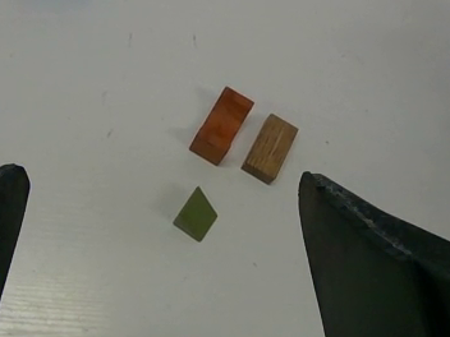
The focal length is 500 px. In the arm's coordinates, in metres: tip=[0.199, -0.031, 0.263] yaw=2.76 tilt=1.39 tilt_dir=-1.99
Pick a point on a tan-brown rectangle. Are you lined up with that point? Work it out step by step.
Tan-brown rectangle: at (272, 144)
Spot straight below the gripper: (94, 310)
Offset right in the image ~ 0.143 m
Offset up in the image ~ 0.144 m
Image right, in the arm's axes = (cos(yaw), sin(yaw)) = (cos(2.76), sin(2.76)) = (-0.928, 0.372)
Image up, in the arm's axes = (-sin(yaw), cos(yaw)) = (-0.372, -0.928)
Move = offset right * image right + offset up * image up = 0.143 * (-0.928, 0.372) + 0.144 * (-0.372, -0.928) = (-0.186, -0.080) m
Goal = tip + move = (0.199, -0.031) + (-0.186, -0.080) = (0.013, -0.111) m
Distance to move = sqrt((-0.186)**2 + (-0.080)**2) = 0.202 m
Lined up (within 0.02 m)? 0.202 >= 0.02, so no
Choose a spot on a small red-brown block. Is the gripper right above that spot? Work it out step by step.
Small red-brown block: at (226, 116)
Spot straight below the gripper: (94, 310)
Offset right in the image ~ 0.101 m
Offset up in the image ~ 0.165 m
Image right, in the arm's axes = (cos(yaw), sin(yaw)) = (cos(2.76), sin(2.76)) = (-0.928, 0.372)
Image up, in the arm's axes = (-sin(yaw), cos(yaw)) = (-0.372, -0.928)
Move = offset right * image right + offset up * image up = 0.101 * (-0.928, 0.372) + 0.165 * (-0.372, -0.928) = (-0.155, -0.116) m
Goal = tip + move = (0.199, -0.031) + (-0.155, -0.116) = (0.044, -0.147) m
Distance to move = sqrt((-0.155)**2 + (-0.116)**2) = 0.194 m
Lined up (within 0.02 m)? 0.194 >= 0.02, so no
